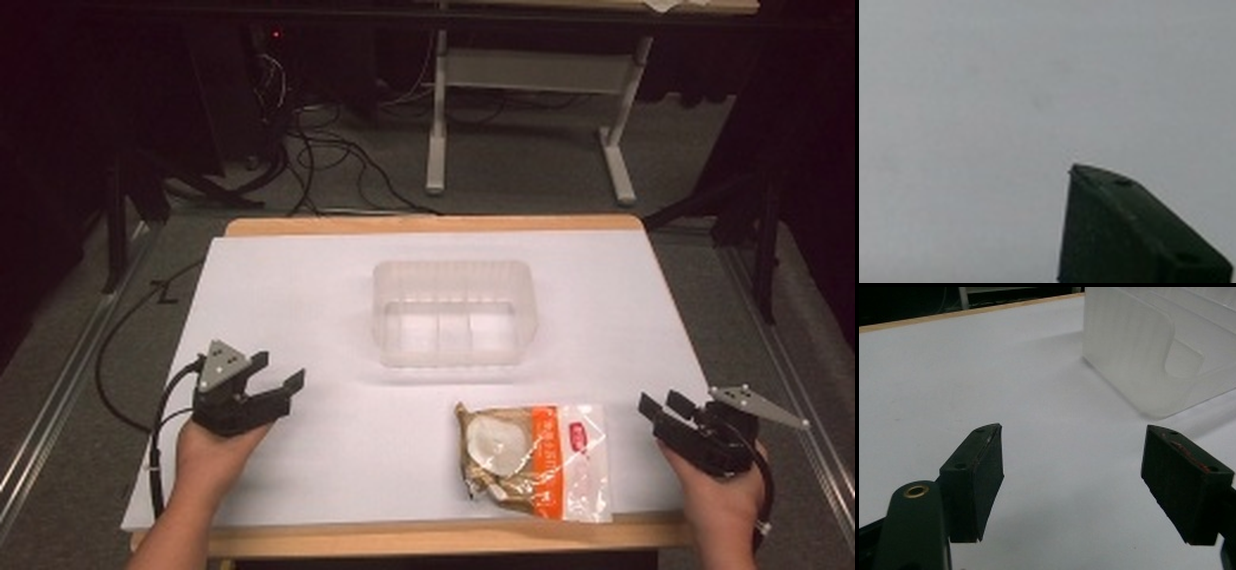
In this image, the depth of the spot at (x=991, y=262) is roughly 17 cm.
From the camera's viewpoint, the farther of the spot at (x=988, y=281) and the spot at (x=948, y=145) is the spot at (x=948, y=145).
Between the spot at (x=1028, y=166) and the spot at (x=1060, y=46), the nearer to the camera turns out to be the spot at (x=1028, y=166).
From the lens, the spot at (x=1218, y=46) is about 23 cm away.
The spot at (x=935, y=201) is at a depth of 18 cm.
